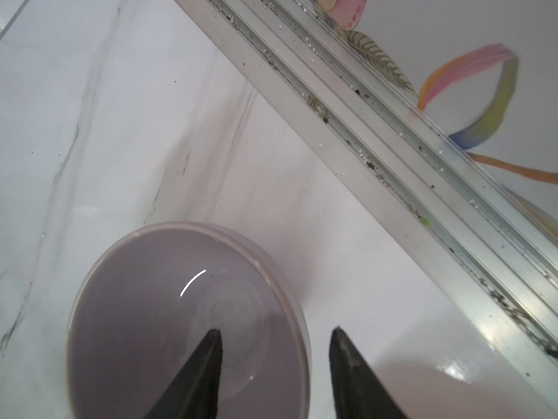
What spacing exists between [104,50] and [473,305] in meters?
0.320

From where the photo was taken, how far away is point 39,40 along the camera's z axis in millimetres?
216

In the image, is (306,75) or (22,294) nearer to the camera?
(306,75)

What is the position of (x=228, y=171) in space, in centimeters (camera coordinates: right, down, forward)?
(-3.6, -2.5, 17.1)

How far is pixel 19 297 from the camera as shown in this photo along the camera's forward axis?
20.6 cm

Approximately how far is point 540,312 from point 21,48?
0.451 metres

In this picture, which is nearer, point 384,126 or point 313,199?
point 313,199

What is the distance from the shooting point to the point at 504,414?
0.132m

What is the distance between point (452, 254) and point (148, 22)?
0.272 meters

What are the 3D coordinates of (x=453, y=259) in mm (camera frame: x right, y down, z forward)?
(107, 29, 155)

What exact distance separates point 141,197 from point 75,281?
0.280 feet

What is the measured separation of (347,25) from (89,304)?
0.771ft

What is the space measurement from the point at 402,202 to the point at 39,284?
0.957 feet

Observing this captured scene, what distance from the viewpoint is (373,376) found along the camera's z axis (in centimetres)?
7.1

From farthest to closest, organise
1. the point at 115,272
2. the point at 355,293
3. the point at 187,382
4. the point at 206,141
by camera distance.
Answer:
1. the point at 206,141
2. the point at 355,293
3. the point at 115,272
4. the point at 187,382

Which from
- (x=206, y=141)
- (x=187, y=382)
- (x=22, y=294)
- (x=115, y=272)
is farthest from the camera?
(x=22, y=294)

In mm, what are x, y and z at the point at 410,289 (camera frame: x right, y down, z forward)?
(75, 43, 144)

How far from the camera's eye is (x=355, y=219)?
5.97 inches

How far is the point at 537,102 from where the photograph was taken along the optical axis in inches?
4.52

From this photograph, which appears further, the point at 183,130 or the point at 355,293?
the point at 183,130

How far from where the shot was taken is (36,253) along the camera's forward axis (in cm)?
20.5

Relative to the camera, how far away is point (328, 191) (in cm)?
15.6

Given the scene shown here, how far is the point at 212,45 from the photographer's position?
17.7 cm
